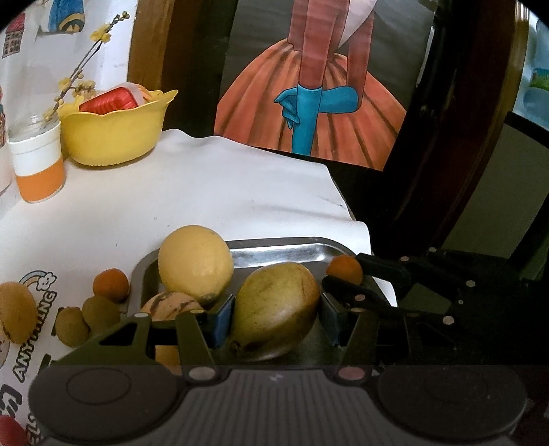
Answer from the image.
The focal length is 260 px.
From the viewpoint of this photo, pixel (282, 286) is 0.127 m away.
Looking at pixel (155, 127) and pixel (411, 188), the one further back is pixel (411, 188).
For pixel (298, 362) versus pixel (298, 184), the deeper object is pixel (298, 184).
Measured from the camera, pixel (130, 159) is 0.319 m away.
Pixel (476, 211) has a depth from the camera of 0.546 m.
